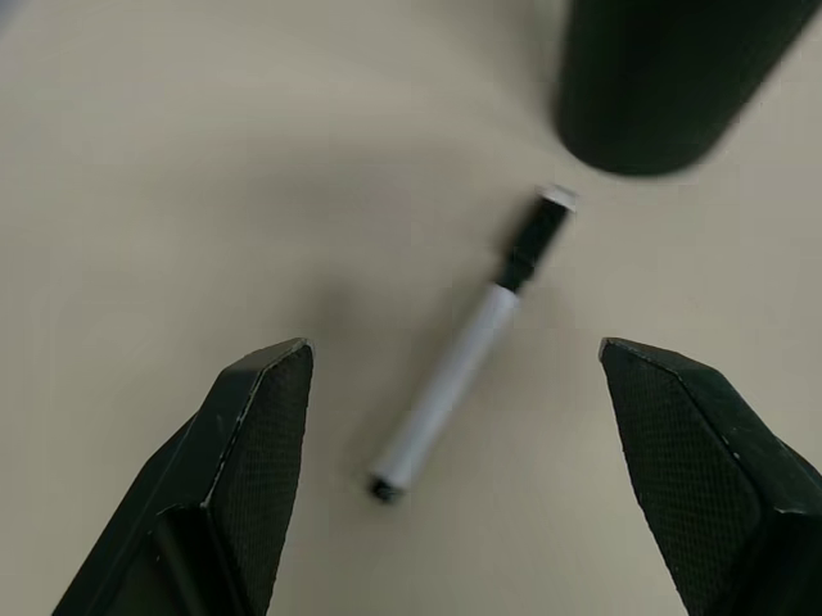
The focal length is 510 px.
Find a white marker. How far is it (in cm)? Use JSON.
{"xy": [456, 374], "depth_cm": 14.4}
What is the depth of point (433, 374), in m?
0.152
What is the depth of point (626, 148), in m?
0.165
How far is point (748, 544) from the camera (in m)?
0.060
